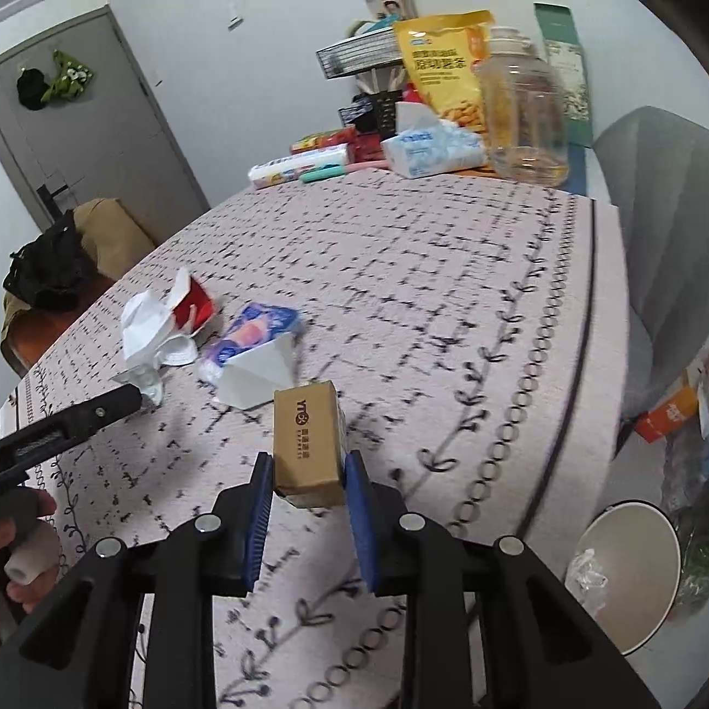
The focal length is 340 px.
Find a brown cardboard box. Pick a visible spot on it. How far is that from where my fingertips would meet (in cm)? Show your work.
Where the fingertips would meet: at (309, 466), depth ≈ 12.9 cm
Brown cardboard box: at (307, 443), depth ≈ 12.7 cm
Ahead = object depth − fingertip depth = 12.7 − 12.9 = -0.2 cm
Right of the fingertips ≈ -0.1 cm
Down from the fingertips ≈ -1.0 cm
Distance = √(ahead² + right² + down²) = √((-0.2)² + (-0.1)² + (-1.0)²) = 1.0 cm
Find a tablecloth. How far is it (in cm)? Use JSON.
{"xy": [443, 305], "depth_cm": 22.1}
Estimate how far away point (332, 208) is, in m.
0.400
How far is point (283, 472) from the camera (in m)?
0.121
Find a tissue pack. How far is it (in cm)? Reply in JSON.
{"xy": [432, 146], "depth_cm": 36.2}
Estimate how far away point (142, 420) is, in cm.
24.5
